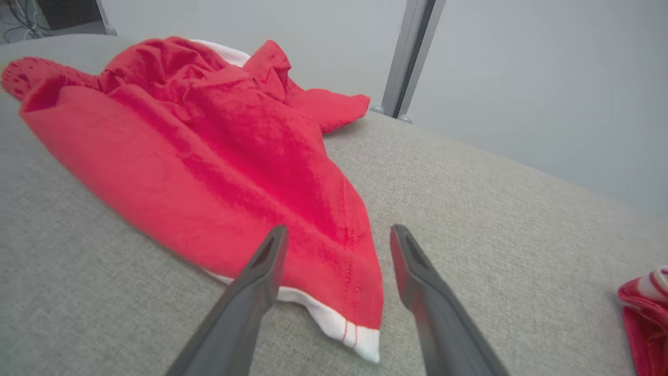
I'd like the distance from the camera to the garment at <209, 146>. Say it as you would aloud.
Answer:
seven inches
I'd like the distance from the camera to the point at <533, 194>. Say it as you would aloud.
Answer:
nine inches
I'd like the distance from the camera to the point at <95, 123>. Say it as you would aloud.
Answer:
six inches
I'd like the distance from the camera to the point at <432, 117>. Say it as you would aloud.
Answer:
twenty-three inches
